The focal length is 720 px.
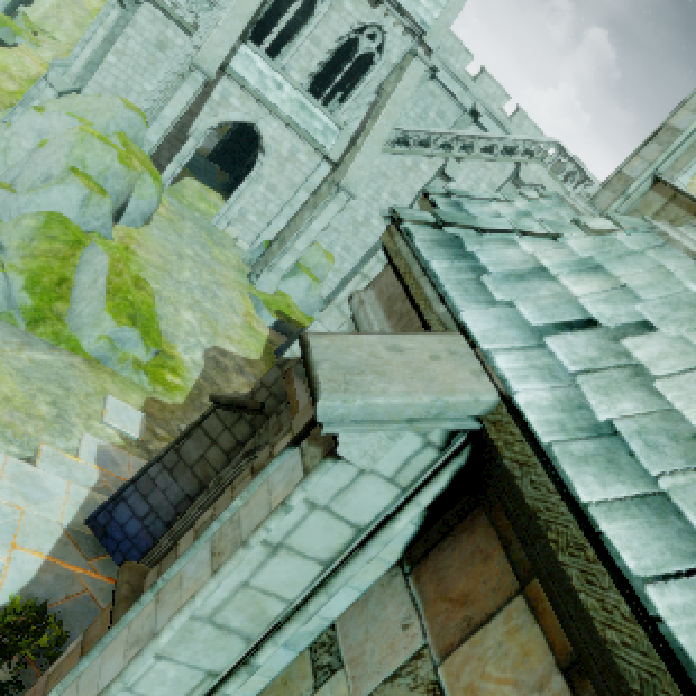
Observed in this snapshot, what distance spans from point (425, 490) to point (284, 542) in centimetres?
87

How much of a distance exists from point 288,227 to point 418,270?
89.2 feet

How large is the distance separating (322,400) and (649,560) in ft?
5.58

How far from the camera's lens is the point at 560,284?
4756 millimetres

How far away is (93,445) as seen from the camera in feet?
51.1

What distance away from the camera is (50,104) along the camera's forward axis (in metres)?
27.3

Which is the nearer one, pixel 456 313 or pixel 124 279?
pixel 456 313

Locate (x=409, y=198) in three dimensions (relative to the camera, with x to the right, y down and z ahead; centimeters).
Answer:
(326, -749, 3629)

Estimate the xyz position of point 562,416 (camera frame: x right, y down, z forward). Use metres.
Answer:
(1.08, 0.34, 3.48)

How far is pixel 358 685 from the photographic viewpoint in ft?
13.1

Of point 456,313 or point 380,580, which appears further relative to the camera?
point 456,313

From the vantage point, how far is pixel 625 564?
104 inches

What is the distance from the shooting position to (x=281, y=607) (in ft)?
14.5

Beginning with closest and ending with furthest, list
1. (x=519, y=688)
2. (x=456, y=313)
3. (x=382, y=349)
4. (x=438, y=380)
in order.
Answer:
(x=519, y=688) → (x=438, y=380) → (x=382, y=349) → (x=456, y=313)

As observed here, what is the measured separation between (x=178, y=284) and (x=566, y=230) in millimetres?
21853

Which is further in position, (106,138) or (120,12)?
(120,12)

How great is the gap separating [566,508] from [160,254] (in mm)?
25200

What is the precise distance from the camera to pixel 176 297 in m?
24.9

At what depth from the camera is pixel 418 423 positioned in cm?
385

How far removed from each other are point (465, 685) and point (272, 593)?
1406 mm

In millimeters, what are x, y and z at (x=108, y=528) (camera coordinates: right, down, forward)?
(-4190, 3247, 13316)

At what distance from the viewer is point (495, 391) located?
12.5 feet

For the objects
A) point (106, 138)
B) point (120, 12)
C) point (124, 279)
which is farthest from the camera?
point (120, 12)
